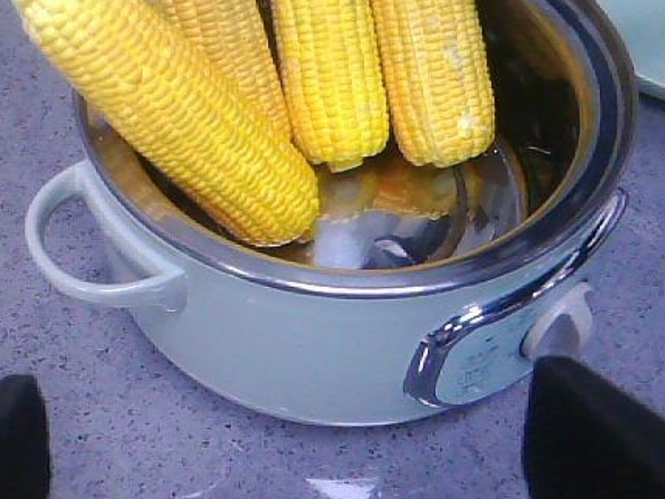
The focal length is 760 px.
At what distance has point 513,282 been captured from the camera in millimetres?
283

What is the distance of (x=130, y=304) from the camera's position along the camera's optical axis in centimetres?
27.8

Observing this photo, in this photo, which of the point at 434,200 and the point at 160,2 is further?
the point at 434,200

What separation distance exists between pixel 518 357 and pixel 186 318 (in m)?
0.135

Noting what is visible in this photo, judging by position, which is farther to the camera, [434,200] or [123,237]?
[434,200]

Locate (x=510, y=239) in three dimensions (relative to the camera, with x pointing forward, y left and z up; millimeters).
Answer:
(285, -65, 4)

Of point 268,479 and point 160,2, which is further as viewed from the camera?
point 268,479

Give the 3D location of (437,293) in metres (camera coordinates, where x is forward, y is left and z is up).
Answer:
(0.270, -0.037, -0.015)

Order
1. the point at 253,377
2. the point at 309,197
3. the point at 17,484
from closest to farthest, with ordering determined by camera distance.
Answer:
the point at 17,484 → the point at 253,377 → the point at 309,197

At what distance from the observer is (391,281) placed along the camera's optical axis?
0.878 ft

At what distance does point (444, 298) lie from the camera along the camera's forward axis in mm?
275

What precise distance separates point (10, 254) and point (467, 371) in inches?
10.56

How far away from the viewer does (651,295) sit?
17.14 inches

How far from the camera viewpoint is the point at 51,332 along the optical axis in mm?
401

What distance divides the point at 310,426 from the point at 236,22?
0.196 m

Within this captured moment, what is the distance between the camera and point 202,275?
277 millimetres

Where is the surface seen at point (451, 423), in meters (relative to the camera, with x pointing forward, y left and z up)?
(0.385, -0.058, -0.085)

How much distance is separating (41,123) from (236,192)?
230 mm

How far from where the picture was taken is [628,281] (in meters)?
0.440

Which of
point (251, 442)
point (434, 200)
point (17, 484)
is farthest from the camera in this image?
point (434, 200)

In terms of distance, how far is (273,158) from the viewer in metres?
0.326

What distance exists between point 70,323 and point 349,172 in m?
0.170

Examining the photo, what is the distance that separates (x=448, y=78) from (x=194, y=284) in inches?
6.68
